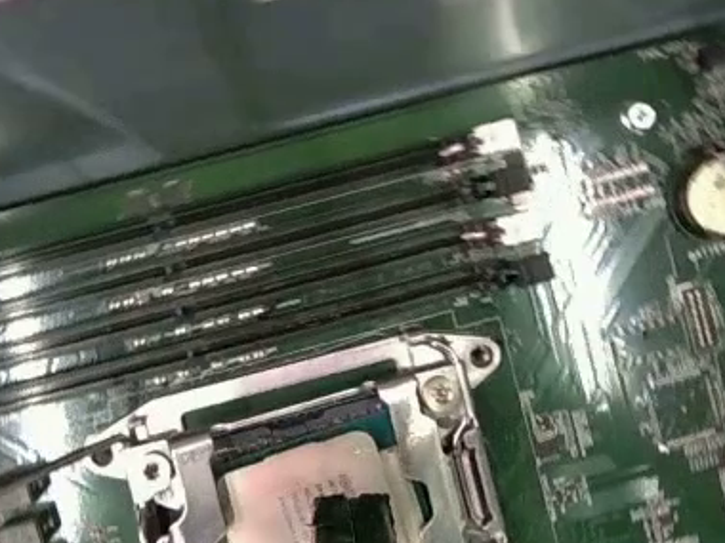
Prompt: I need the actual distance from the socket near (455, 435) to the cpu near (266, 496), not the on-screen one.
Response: My estimate is 4.7 centimetres.

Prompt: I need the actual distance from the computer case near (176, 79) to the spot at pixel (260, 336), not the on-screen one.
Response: My estimate is 8.8 centimetres.

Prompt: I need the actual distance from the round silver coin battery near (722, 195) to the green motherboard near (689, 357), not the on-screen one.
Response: My estimate is 4.1 centimetres.

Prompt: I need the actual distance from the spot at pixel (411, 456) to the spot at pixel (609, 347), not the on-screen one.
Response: My estimate is 5.6 centimetres.

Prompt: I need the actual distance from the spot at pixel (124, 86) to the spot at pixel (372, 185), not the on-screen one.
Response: My estimate is 8.6 centimetres.

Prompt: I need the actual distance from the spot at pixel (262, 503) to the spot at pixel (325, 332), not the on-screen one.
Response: My estimate is 4.2 centimetres.

